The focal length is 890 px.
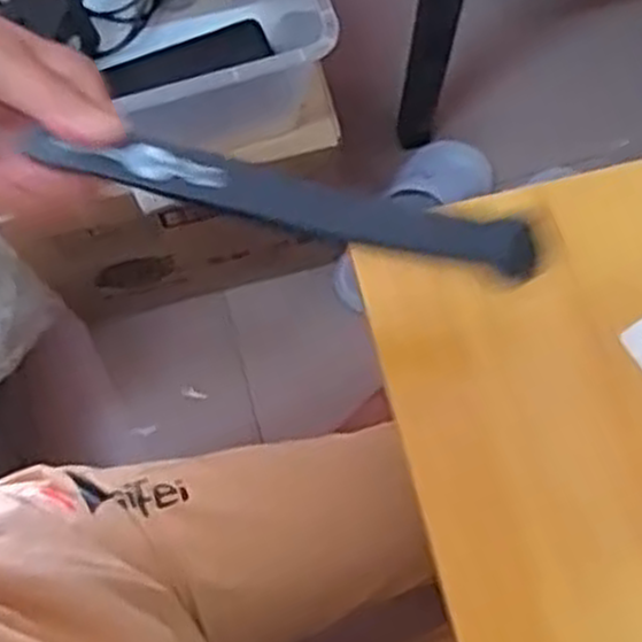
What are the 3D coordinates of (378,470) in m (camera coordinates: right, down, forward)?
(0.033, 0.085, 0.514)

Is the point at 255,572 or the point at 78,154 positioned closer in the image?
the point at 78,154

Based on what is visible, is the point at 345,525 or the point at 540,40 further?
the point at 540,40

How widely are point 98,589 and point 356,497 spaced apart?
15.1 centimetres

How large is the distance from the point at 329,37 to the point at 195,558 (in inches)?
12.80

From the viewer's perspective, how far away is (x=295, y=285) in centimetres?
97.3

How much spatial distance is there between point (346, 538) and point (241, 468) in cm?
7.6

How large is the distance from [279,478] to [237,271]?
423 millimetres

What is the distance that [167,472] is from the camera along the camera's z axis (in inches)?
20.80

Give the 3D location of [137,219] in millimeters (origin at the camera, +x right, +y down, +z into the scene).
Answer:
(-152, -84, 743)

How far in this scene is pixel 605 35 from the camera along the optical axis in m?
1.067

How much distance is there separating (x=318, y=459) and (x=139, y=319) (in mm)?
483

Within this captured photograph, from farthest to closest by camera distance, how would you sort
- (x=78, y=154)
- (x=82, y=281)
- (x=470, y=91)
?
(x=470, y=91) → (x=82, y=281) → (x=78, y=154)

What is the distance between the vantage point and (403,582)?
52.3cm

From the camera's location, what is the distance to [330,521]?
50.3 centimetres

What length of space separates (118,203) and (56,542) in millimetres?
320

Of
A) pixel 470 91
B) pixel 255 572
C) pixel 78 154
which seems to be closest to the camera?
pixel 78 154

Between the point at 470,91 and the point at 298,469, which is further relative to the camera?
the point at 470,91

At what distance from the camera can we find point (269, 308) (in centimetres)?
96.5

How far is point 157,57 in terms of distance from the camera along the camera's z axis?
0.697 meters

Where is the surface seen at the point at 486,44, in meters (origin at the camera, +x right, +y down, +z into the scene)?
(0.202, -0.338, 1.069)

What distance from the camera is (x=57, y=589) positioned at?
407 mm

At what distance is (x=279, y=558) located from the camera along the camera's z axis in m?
0.494
